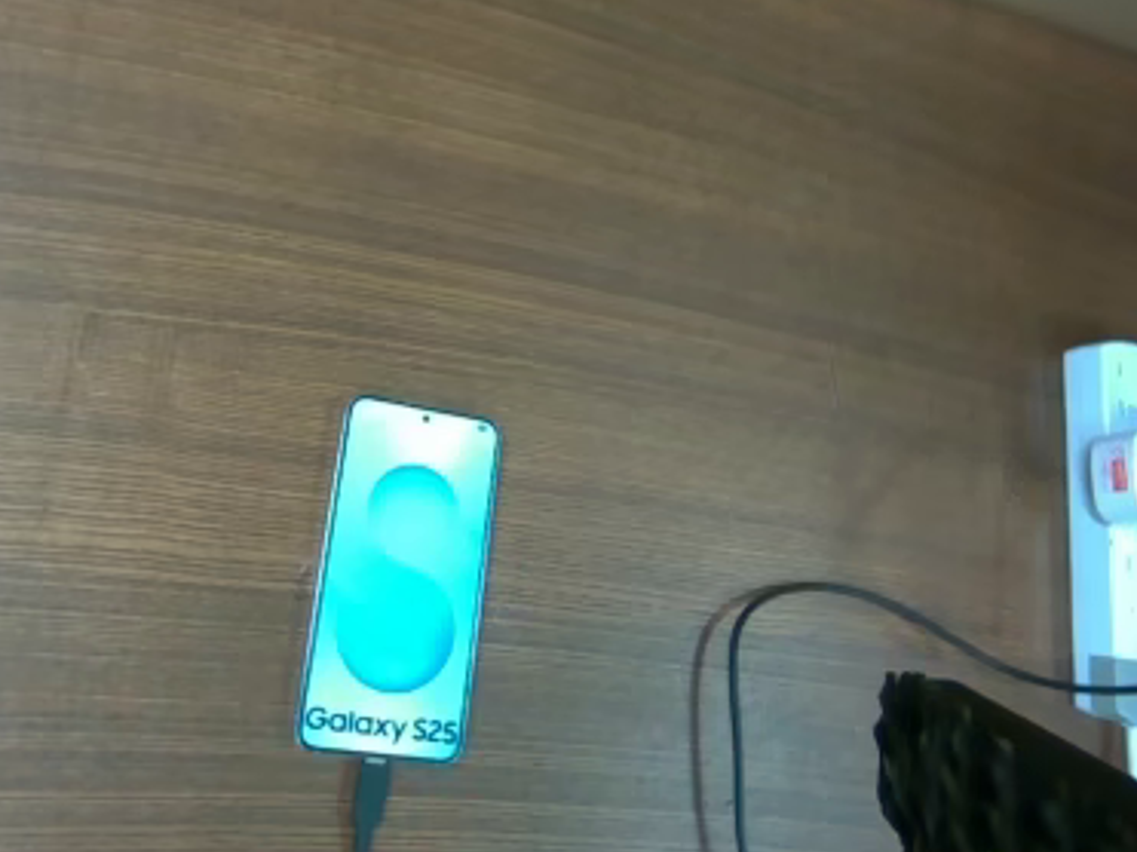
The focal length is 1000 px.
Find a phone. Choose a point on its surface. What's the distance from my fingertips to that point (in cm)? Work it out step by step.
Where the fingertips would meet: at (427, 724), depth ≈ 9.5 cm
Phone: at (406, 556), depth ≈ 42.3 cm
Ahead = object depth − fingertip depth = 42.3 − 9.5 = 32.8 cm
Right of the fingertips ≈ -1.2 cm
Down from the fingertips ≈ 4.4 cm
Distance = √(ahead² + right² + down²) = √(32.8² + (-1.2)² + 4.4²) = 33.1 cm
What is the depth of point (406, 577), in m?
0.421
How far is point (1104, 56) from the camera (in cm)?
64.2
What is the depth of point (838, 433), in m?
0.517
